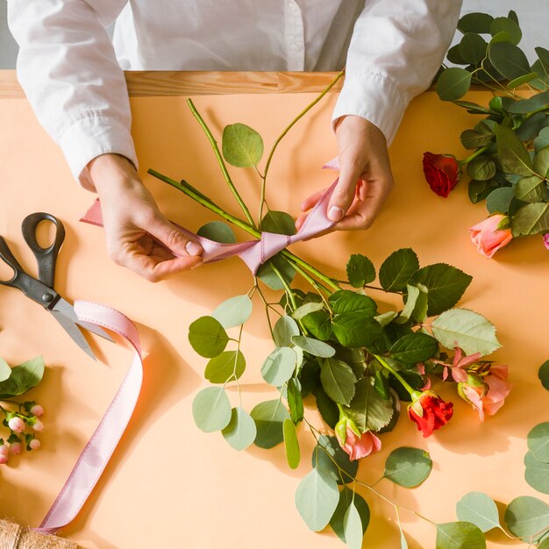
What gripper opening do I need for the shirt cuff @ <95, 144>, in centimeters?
7.7
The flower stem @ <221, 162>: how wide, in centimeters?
0.6
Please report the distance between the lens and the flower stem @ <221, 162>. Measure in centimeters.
92.3
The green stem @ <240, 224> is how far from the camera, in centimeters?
90.5
